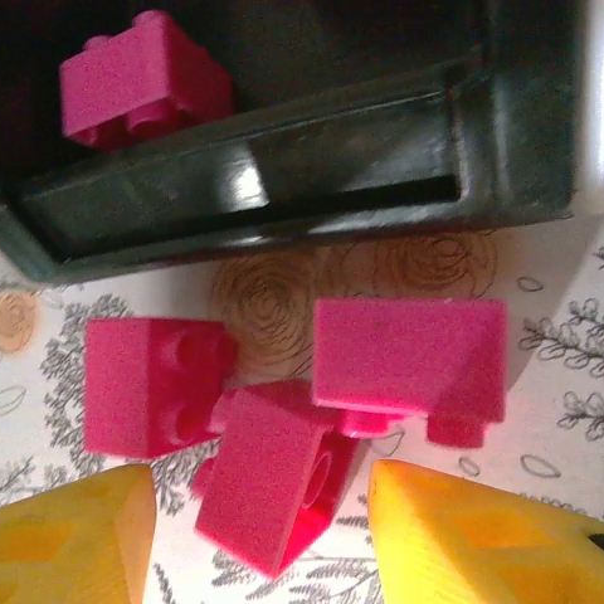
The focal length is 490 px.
### Once the photo is flipped left to right, which side of the frame holds the pink lego at column 140, row 84, right or left?
Right

### Which half of a non-mirrored copy of this photo contains the pink lego at column 140, row 84, right or left?
Left

